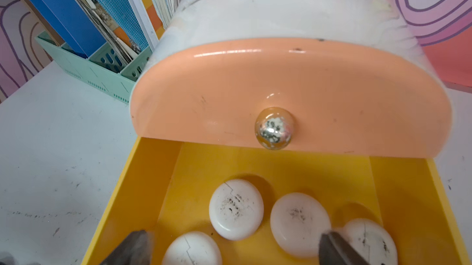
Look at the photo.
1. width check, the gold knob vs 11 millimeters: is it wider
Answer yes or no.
Yes.
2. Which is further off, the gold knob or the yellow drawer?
The yellow drawer.
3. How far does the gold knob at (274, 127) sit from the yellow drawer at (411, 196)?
Approx. 122 millimeters.
